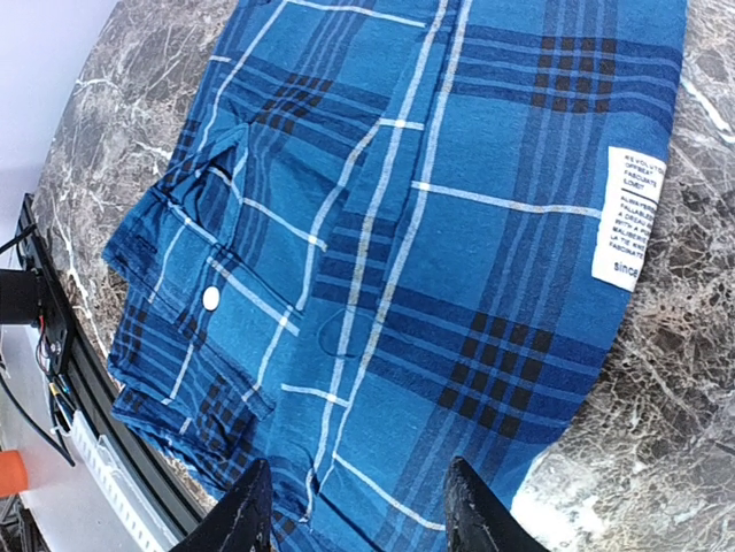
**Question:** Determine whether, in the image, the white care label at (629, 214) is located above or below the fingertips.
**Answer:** In the image, the white care label at (629, 214) is above the fingertips.

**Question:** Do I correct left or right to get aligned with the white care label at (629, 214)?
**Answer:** right

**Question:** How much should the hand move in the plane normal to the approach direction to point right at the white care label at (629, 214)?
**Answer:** Move 9.5 centimetres to the right and 5.8 centimetres up.

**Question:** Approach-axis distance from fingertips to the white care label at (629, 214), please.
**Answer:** The white care label at (629, 214): 5.1 centimetres.

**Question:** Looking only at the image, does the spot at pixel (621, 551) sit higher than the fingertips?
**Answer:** No.

